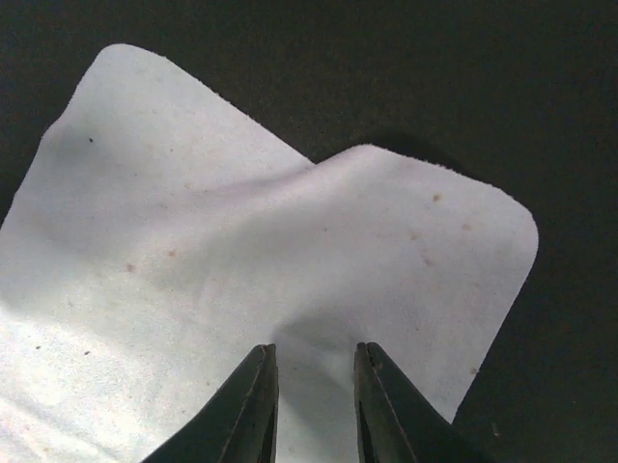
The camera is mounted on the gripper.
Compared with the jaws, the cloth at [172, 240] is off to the left.
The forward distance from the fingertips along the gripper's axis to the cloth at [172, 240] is 1.7 centimeters.
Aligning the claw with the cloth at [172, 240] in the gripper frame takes 3.8 centimeters left and 2.6 centimeters up.
